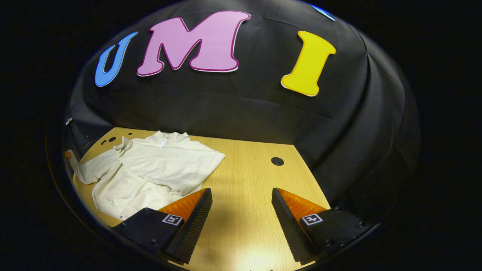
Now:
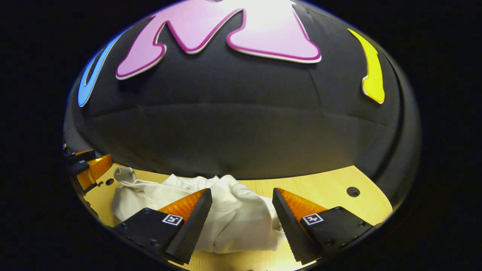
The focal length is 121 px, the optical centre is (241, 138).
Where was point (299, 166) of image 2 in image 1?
[234, 131]
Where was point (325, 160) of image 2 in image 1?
[255, 130]
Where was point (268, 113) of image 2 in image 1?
[207, 97]
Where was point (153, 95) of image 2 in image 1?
[157, 85]
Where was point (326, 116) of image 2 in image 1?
[243, 100]
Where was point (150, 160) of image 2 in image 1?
[147, 120]
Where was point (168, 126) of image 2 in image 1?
[162, 100]
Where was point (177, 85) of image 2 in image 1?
[168, 82]
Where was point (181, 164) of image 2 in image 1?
[166, 124]
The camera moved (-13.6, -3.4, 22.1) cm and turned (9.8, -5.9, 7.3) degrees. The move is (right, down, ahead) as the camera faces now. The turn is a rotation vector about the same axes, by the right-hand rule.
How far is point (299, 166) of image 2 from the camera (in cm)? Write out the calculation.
Match in image 1: (234, 131)
Lens distortion: too large to triangulate
Depth ≈ 30.0 cm
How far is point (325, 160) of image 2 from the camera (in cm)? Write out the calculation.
Match in image 1: (255, 130)
Lens distortion: too large to triangulate
Depth ≈ 29.2 cm
